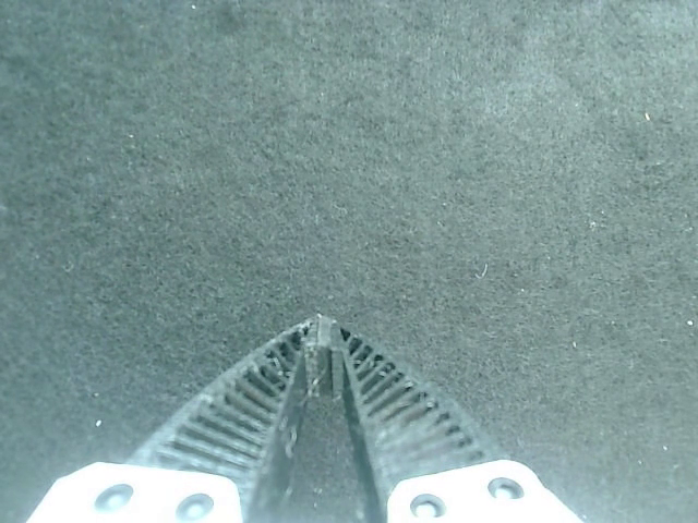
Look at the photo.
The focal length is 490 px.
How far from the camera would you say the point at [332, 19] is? Estimated at 5.9 in.
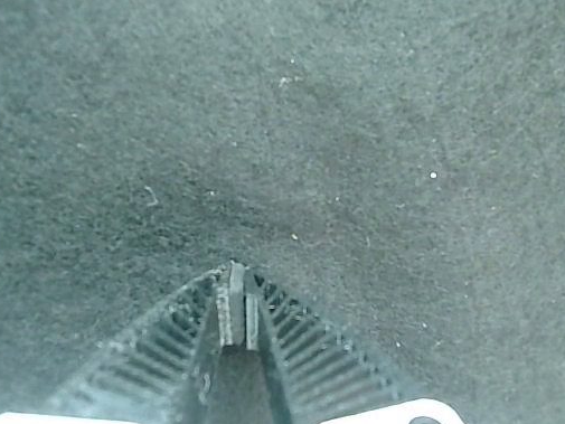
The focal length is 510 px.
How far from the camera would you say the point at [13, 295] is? Estimated at 5.3 in.
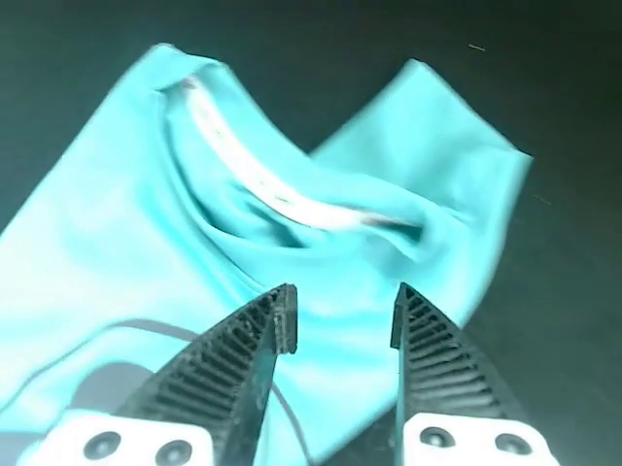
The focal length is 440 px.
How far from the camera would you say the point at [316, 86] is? Estimated at 8.7 in.
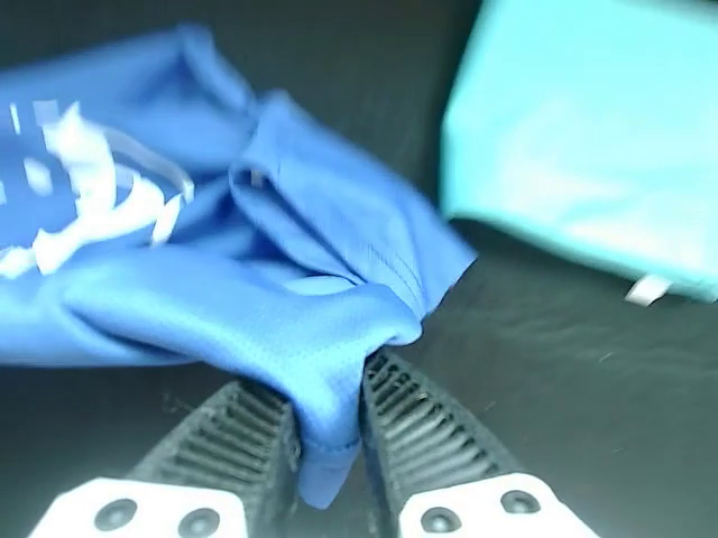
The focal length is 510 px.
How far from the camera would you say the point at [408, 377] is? Estimated at 4.3 in.
